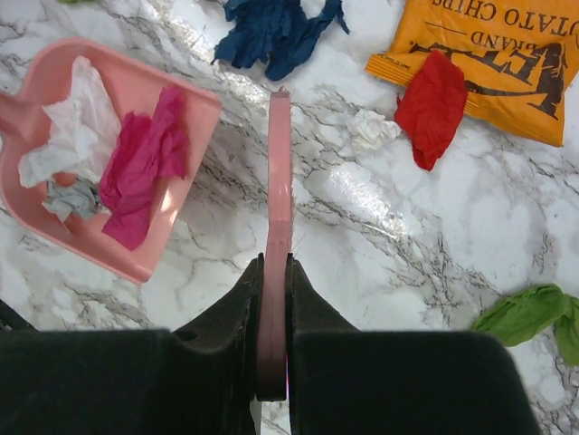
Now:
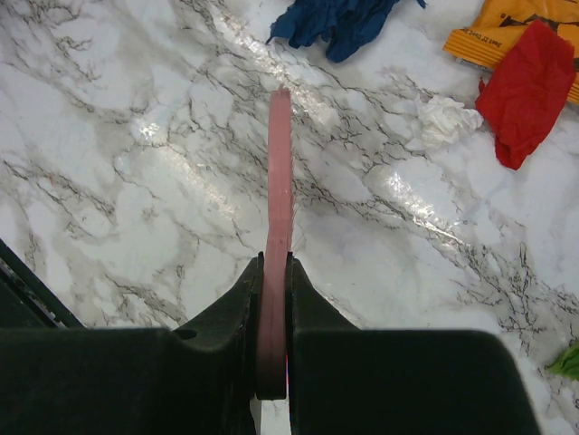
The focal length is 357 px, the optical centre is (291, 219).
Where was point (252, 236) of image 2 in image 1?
[207, 238]
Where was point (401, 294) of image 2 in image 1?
[342, 283]
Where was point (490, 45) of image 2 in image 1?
[402, 68]
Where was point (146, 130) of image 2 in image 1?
hidden
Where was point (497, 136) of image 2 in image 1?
[413, 142]
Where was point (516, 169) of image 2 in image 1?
[429, 170]
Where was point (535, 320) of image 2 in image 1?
[452, 296]
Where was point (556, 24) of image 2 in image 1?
[451, 52]
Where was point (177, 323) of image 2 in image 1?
[139, 325]
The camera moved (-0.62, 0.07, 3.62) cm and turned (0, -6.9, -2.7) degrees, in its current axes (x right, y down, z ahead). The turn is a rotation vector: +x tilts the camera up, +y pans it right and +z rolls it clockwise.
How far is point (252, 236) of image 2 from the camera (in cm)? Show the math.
Match in image 1: (207, 238)
Lens distortion: small
Without the rotation = (207, 238) rotated by (0, 6.9, 2.7) degrees = (251, 235)
Shift in x = 251 - 252 = -1 px, too small to triangulate
Estimated depth ≈ 32.2 cm
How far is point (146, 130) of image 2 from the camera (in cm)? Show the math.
Match in image 1: hidden, so can't triangulate
Estimated depth ≈ 32.2 cm
